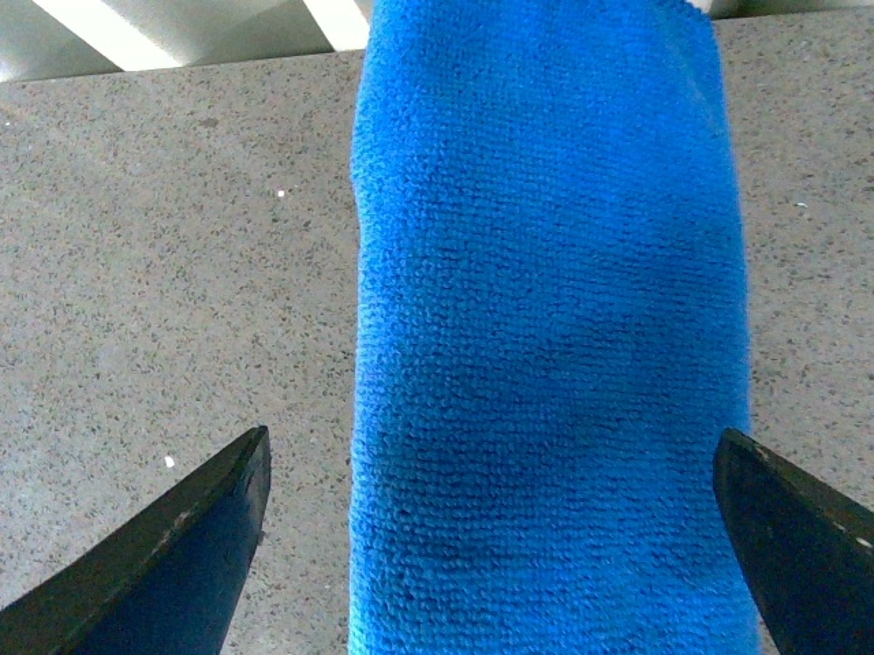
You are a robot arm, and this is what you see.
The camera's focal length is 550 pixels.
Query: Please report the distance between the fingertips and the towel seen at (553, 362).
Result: About 1.1 inches.
